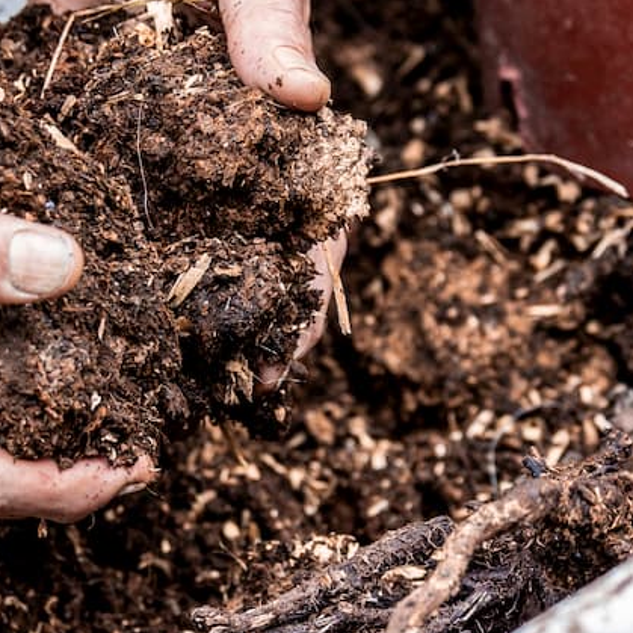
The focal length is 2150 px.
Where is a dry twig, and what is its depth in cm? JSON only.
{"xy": [506, 160], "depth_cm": 67.0}
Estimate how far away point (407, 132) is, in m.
0.912
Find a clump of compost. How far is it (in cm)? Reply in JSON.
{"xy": [138, 221], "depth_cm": 63.0}
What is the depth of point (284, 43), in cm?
63.8
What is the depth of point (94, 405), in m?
0.596
